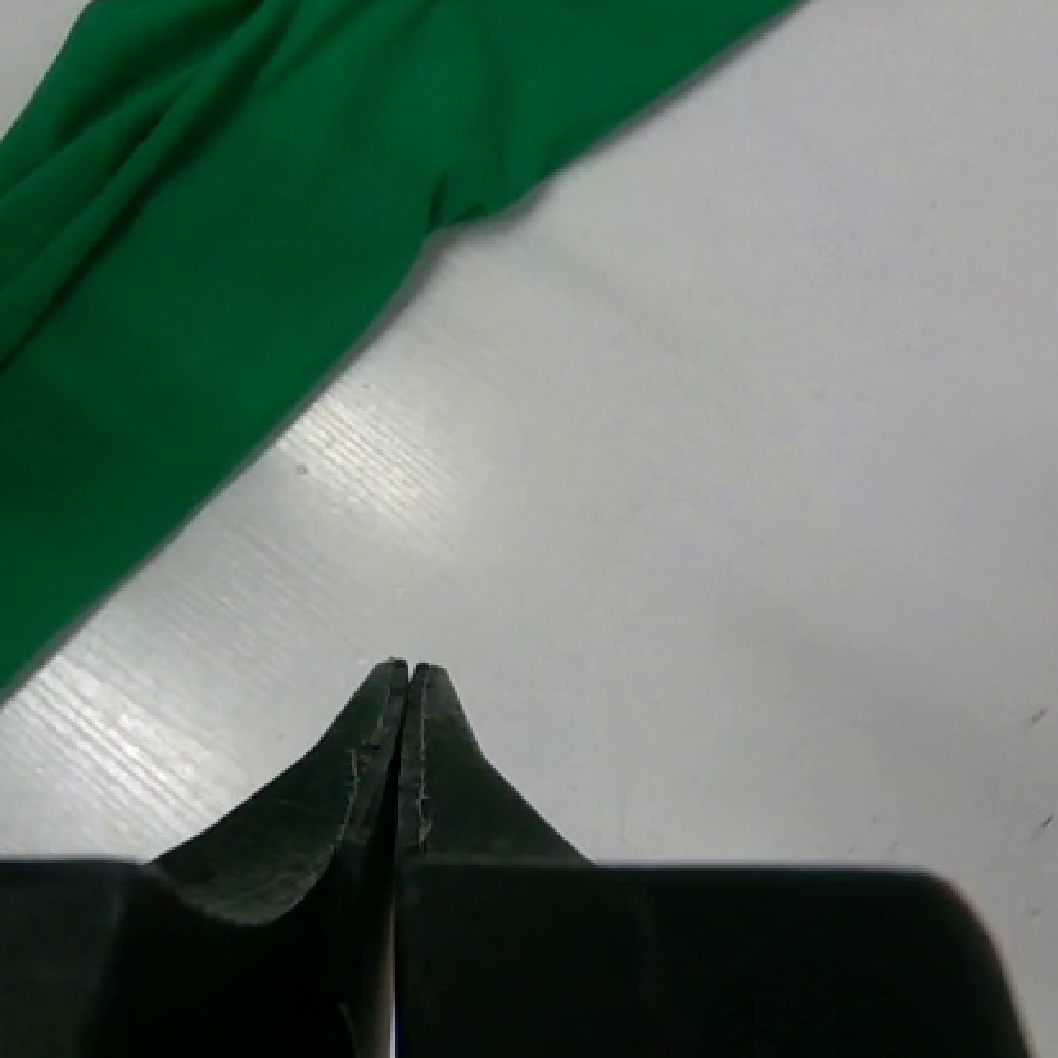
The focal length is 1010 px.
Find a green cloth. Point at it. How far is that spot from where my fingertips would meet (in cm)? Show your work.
Where the fingertips would meet: at (410, 687), depth ≈ 14.9 cm
Green cloth: at (252, 132), depth ≈ 36.8 cm
Ahead = object depth − fingertip depth = 36.8 − 14.9 = 21.9 cm
Right of the fingertips ≈ -6.6 cm
Down from the fingertips ≈ -17.6 cm
Distance = √(ahead² + right² + down²) = √(21.9² + (-6.6)² + (-17.6)²) = 28.9 cm
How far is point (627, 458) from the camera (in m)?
0.362
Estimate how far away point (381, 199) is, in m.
0.362
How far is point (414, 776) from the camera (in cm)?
9.9
